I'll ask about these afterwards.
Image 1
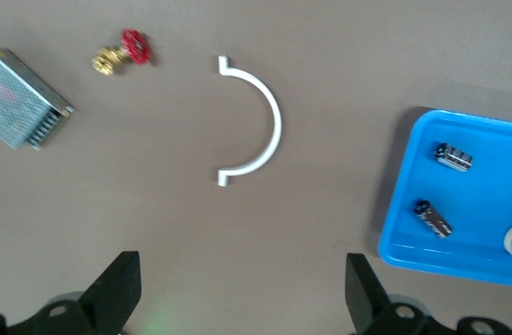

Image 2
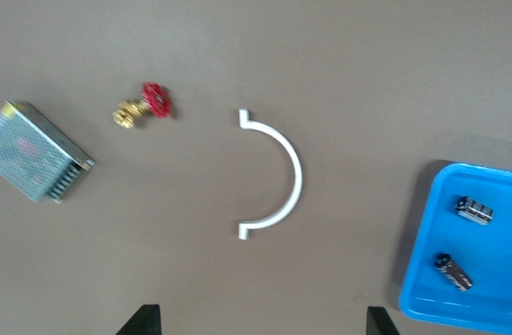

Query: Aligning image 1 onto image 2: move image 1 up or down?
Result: down
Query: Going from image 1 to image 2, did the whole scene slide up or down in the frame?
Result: down
